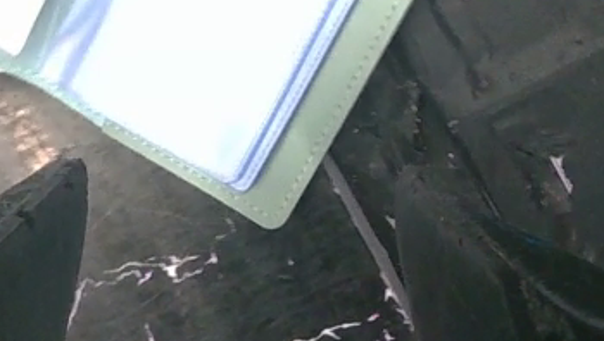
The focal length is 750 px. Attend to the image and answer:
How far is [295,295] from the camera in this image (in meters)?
0.221

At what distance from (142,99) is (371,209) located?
0.238 ft

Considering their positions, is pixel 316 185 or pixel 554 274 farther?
pixel 316 185

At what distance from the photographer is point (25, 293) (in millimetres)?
108

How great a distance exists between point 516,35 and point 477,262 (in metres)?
0.116

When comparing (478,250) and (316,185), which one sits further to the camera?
(316,185)

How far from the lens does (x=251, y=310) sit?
224 millimetres

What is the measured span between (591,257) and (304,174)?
0.081m

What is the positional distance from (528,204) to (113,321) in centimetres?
12.7

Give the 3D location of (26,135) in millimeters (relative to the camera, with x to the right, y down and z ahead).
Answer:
(-83, -11, 220)

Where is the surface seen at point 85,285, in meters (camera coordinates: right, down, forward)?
(-0.067, 0.035, 0.229)

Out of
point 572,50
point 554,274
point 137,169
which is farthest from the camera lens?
point 137,169

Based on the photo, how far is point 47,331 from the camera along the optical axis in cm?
12.2

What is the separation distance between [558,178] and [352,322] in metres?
0.070

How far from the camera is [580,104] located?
201 millimetres

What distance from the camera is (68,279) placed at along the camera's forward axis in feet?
0.437

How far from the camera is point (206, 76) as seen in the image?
208mm

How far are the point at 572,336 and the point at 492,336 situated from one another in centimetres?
2.3

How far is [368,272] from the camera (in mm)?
217

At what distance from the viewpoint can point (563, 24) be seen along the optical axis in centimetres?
19.7

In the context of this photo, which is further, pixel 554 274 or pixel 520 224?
pixel 520 224

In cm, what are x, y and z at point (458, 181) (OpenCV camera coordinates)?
(4.3, 0.3, 21.2)

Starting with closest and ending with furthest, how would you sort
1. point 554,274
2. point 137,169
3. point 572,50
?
point 554,274
point 572,50
point 137,169
